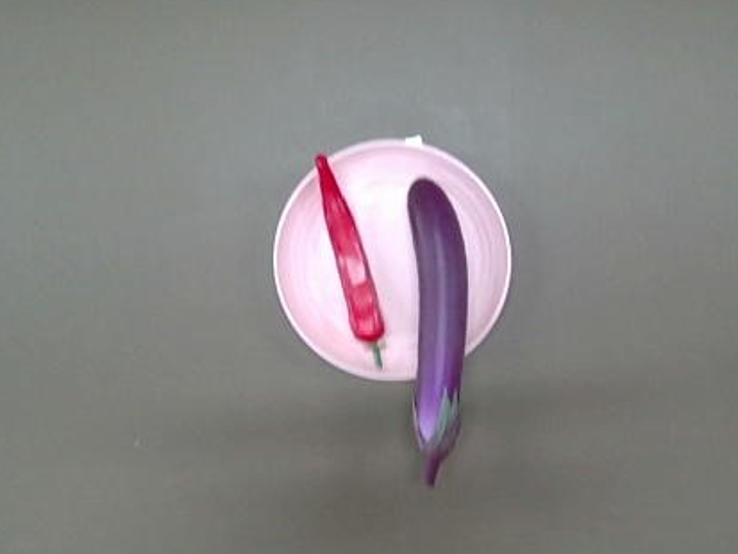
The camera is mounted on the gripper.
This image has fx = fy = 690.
[INFO] distance from camera to the point at [624, 43]: 59.1 cm
[INFO] Euclidean distance the point at [615, 315] to the point at [574, 38]: 24.1 cm
[INFO] straight-line distance the point at [231, 453] to the point at [624, 43]: 49.6 cm
[INFO] range the point at [50, 102] to the point at [644, 58]: 51.0 cm
[INFO] distance from camera to the point at [615, 315]: 59.8 cm
[INFO] the point at [231, 453] camera range: 62.1 cm
[INFO] the point at [574, 38] range from camera: 59.4 cm
